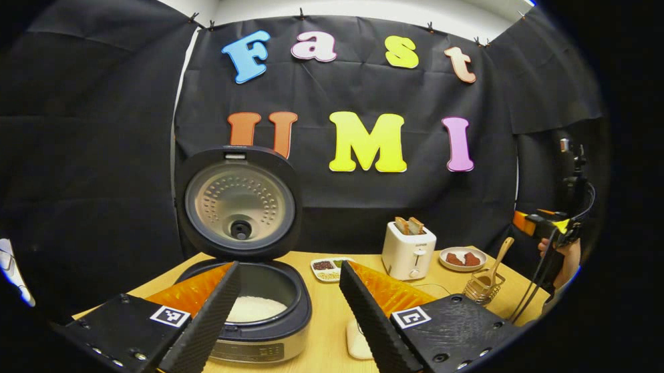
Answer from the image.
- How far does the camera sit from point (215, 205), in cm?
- ~32 cm
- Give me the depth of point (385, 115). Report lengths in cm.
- ~84 cm
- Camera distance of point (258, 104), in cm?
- ~84 cm
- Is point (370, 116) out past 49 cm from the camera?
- Yes
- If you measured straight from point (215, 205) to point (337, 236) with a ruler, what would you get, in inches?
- ~24 in
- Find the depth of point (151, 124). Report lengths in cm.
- ~68 cm
